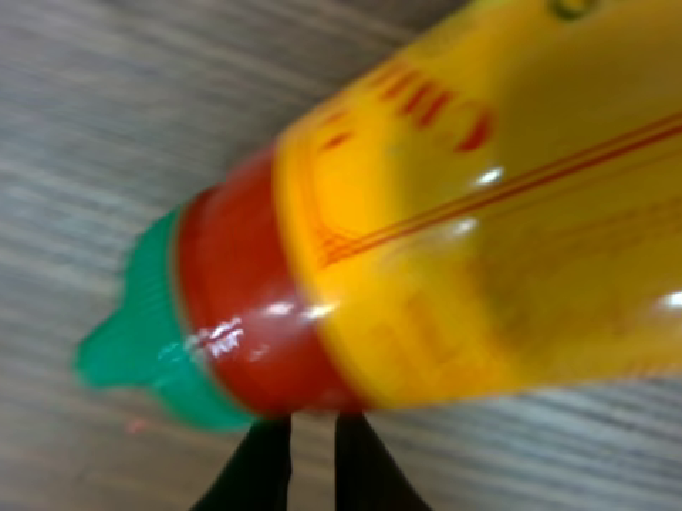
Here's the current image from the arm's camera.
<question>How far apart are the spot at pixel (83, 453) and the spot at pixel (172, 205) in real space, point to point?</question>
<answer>9.2 centimetres.</answer>
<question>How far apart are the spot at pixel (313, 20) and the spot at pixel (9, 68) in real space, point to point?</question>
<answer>6.0 centimetres.</answer>
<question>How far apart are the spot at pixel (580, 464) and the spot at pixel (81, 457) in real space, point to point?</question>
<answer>14.4 centimetres.</answer>
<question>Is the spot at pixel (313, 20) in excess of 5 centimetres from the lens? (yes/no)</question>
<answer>Yes.</answer>
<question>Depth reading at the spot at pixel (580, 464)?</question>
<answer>12.7 centimetres.</answer>
